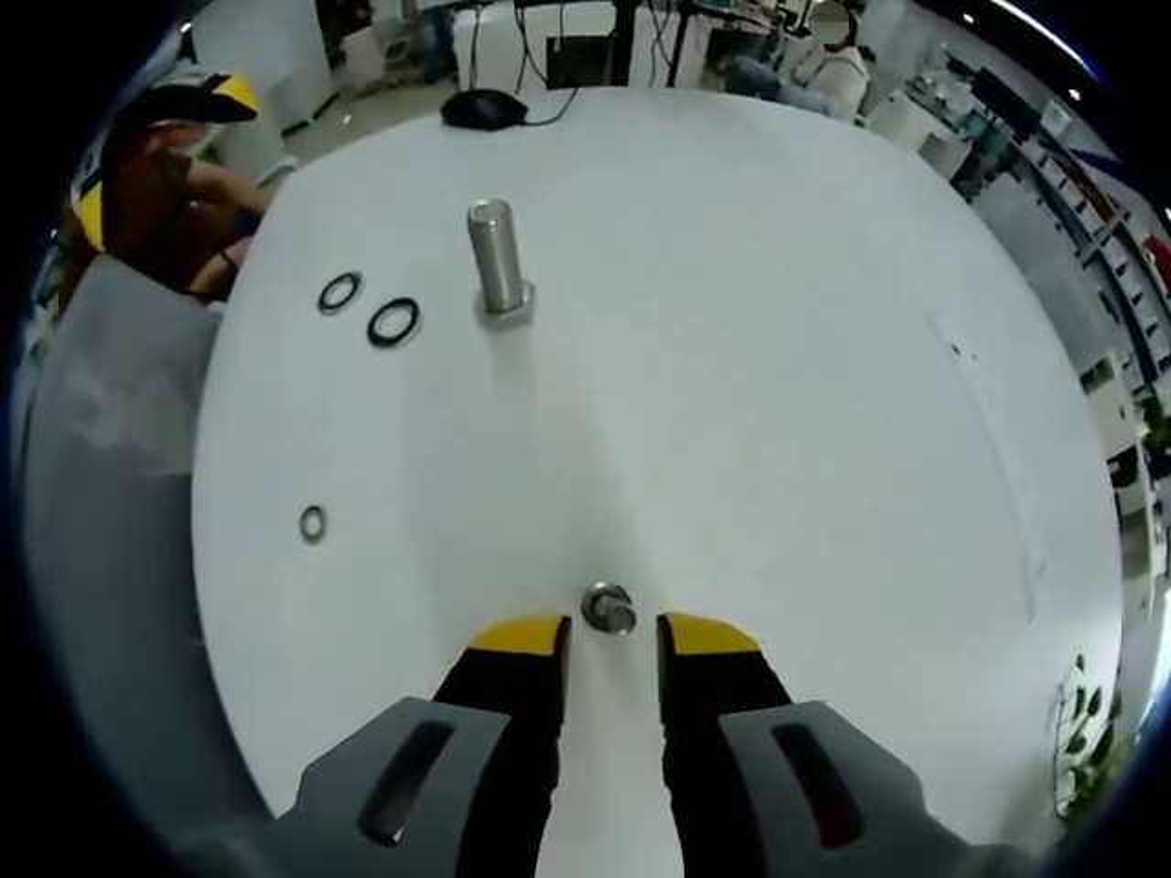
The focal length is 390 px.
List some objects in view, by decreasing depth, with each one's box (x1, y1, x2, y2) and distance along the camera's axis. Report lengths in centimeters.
1. large silver bolt: [468, 199, 534, 327], 17.6 cm
2. small metal washer: [298, 505, 328, 545], 15.2 cm
3. large silver bolt: [582, 582, 637, 635], 14.7 cm

